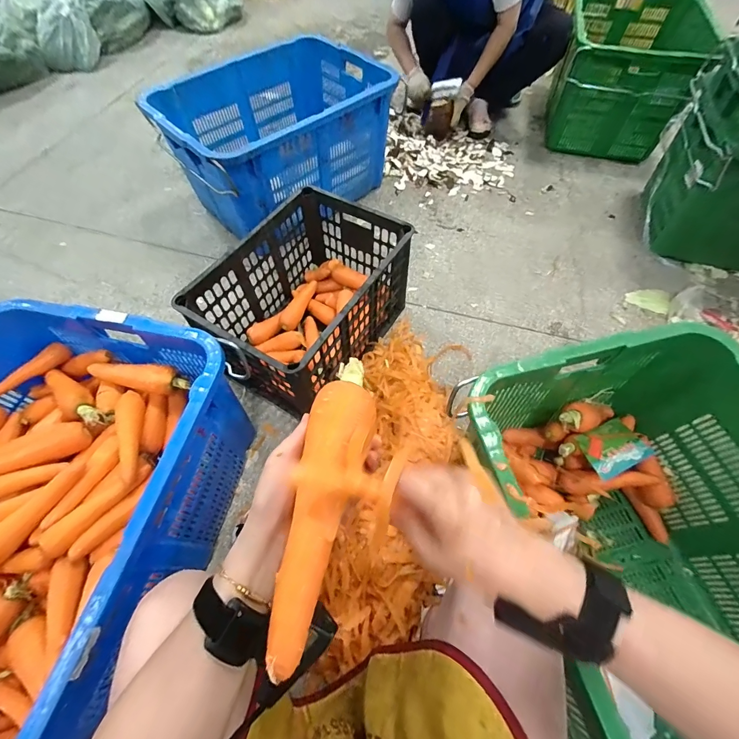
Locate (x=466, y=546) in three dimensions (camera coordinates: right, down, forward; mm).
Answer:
(66, 120, 240)

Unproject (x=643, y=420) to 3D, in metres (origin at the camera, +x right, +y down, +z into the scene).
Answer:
(0.595, 0.110, 0.771)

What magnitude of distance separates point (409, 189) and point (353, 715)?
4.951 feet

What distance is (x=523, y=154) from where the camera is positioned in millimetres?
1518

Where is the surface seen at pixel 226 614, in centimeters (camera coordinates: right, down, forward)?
(-10.3, 17.6, 25.5)

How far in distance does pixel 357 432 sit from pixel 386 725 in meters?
0.34

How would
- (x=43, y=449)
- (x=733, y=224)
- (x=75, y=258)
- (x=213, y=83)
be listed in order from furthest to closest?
(x=75, y=258) → (x=213, y=83) → (x=733, y=224) → (x=43, y=449)

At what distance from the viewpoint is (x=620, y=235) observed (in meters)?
1.28

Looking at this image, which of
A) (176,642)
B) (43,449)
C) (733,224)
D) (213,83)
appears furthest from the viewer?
(213,83)

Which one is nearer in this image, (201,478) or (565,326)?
(201,478)

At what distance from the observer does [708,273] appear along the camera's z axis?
1177mm

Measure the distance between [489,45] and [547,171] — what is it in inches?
20.33

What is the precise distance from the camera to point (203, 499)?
0.64 m

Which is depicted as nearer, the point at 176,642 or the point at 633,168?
the point at 176,642

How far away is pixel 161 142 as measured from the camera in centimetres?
115.3

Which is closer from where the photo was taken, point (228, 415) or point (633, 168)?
point (228, 415)

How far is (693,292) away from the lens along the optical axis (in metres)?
1.07

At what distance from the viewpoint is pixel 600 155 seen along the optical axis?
1449 millimetres

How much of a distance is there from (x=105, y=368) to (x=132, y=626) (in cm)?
54.0

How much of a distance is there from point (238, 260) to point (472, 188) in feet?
3.36

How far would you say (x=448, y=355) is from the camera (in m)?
1.03

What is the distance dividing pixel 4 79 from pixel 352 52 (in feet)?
6.25

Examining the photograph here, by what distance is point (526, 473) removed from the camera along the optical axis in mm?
753
